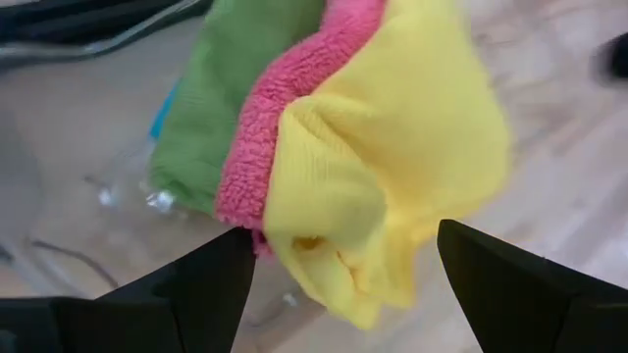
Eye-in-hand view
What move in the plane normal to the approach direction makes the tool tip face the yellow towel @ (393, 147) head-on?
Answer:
Right 18 mm, up 27 mm
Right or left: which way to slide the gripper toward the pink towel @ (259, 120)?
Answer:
Left
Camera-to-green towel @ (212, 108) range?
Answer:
145 mm
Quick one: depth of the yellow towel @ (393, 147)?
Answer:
116 mm
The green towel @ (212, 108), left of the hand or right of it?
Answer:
Left
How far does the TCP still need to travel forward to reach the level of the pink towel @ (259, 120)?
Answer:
8 mm
